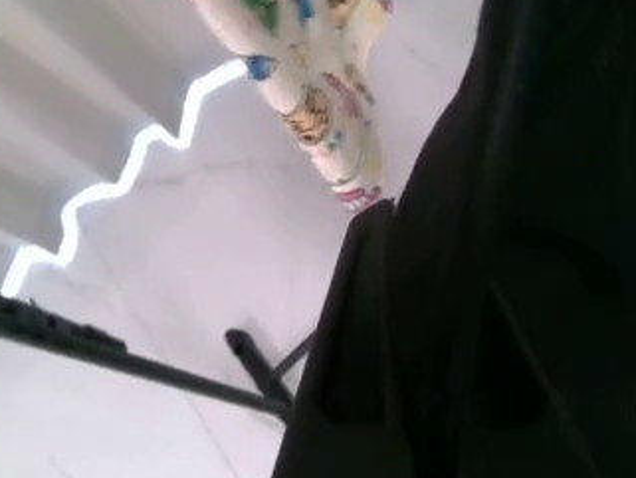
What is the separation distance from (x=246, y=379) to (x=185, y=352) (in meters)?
0.145

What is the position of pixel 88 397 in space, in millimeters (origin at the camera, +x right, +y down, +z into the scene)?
(-424, 297, 1226)

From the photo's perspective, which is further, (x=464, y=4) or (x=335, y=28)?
(x=464, y=4)

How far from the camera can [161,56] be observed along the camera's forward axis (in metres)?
1.225

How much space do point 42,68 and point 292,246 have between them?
0.517m

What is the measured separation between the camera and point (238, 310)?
47.80 inches

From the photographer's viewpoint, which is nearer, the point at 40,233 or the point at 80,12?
the point at 80,12

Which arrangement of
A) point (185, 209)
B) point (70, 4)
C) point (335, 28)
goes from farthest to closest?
point (185, 209), point (70, 4), point (335, 28)

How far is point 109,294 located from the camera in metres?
1.322

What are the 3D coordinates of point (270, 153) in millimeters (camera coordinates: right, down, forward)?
(-89, -169, 1303)

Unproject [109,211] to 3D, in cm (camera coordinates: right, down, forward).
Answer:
(-43.0, -5.7, 137.8)

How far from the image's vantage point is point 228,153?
1.330 m

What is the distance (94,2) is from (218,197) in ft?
1.404

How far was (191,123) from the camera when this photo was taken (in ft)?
4.492

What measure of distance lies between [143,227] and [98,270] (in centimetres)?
12.9

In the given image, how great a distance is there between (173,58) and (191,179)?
0.242 metres

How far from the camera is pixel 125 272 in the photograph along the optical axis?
1.328 meters

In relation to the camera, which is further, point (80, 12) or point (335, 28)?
point (80, 12)

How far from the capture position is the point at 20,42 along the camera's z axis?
39.87 inches

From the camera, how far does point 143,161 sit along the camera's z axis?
4.533ft

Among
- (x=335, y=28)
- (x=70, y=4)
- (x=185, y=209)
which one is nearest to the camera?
(x=335, y=28)

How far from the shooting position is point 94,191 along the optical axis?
137.2cm

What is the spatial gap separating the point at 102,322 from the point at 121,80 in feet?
1.554
